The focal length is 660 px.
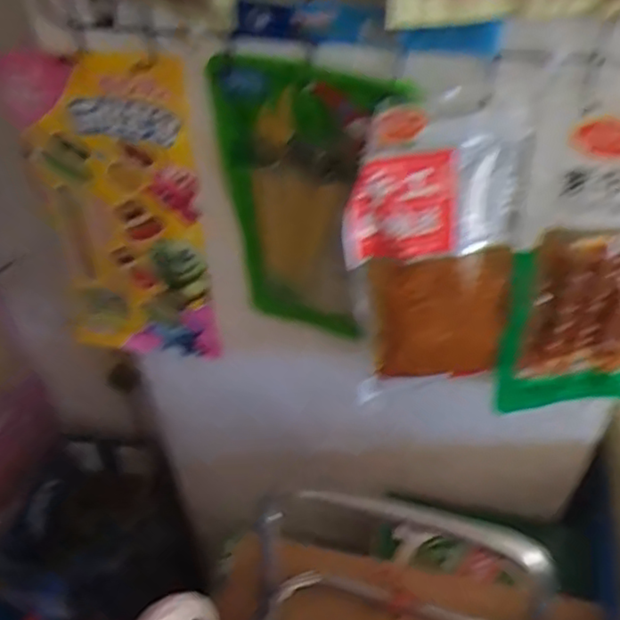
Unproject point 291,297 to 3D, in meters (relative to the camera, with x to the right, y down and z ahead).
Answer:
(-0.016, -0.011, 0.575)

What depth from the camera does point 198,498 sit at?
90.4 centimetres

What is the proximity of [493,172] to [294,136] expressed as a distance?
0.444ft

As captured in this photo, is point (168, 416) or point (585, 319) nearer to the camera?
point (585, 319)

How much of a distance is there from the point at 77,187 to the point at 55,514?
0.651m

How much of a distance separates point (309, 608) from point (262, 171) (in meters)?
0.423

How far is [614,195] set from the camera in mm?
415

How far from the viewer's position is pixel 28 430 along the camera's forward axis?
3.114 ft

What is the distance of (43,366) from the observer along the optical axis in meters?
0.885

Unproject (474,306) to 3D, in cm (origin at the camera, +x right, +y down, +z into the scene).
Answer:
(11.8, -0.2, 47.7)

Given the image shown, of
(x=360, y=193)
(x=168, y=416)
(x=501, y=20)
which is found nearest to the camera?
(x=501, y=20)

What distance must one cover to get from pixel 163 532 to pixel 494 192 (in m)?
0.740

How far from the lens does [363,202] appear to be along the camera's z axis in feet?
1.382

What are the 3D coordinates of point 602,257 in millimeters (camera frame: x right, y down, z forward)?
(192, -34, 440)

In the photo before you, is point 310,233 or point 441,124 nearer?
point 441,124

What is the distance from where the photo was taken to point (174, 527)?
95.5cm

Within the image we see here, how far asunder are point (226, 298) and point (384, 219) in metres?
0.211

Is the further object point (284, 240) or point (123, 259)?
point (123, 259)

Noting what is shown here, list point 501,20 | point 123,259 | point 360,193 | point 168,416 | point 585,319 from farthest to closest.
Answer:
point 168,416 > point 123,259 > point 585,319 > point 360,193 > point 501,20

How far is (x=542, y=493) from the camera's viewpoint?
67.1 cm

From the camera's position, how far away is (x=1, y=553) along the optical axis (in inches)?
33.90

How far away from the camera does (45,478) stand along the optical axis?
38.68 inches

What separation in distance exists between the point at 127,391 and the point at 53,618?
0.418 meters
